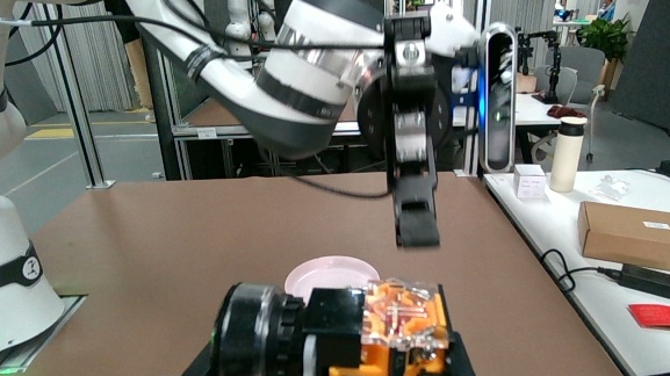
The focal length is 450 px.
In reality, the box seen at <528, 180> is 0.09 metres wide.
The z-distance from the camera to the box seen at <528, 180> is 1.30 metres.
